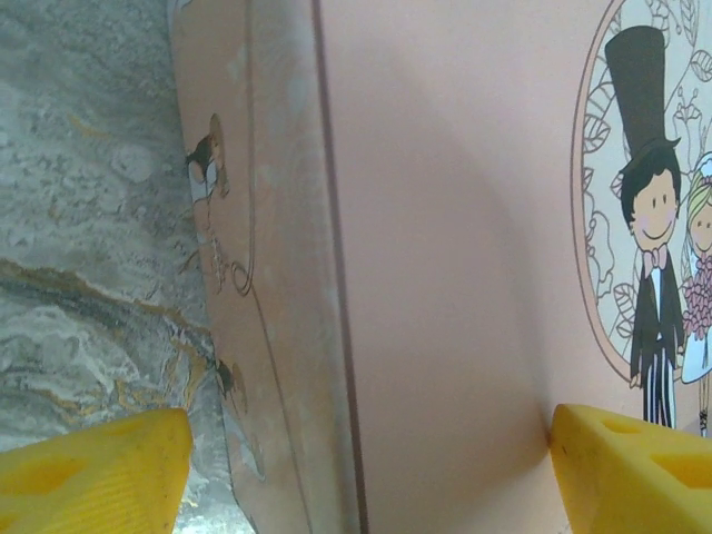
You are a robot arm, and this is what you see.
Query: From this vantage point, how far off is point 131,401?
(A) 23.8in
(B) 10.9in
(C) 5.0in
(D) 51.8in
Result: (C) 5.0in
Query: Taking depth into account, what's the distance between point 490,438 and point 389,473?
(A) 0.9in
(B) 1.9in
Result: (A) 0.9in
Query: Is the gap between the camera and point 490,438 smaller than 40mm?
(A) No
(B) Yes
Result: (A) No
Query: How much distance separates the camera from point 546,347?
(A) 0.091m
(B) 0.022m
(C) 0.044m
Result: (A) 0.091m
